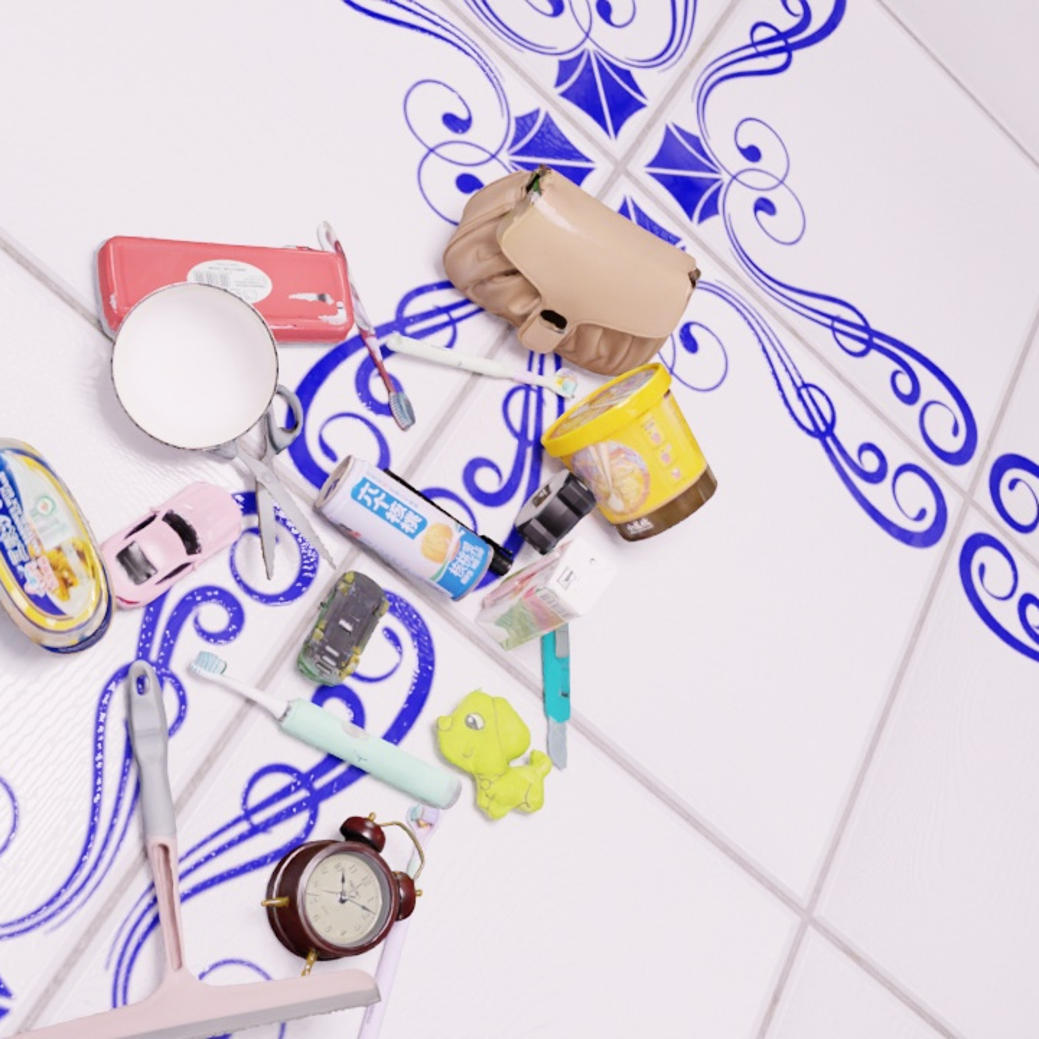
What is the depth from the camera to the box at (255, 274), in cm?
101.8
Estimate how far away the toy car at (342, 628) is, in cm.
97.7
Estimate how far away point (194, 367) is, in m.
0.91
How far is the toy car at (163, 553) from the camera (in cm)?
93.7
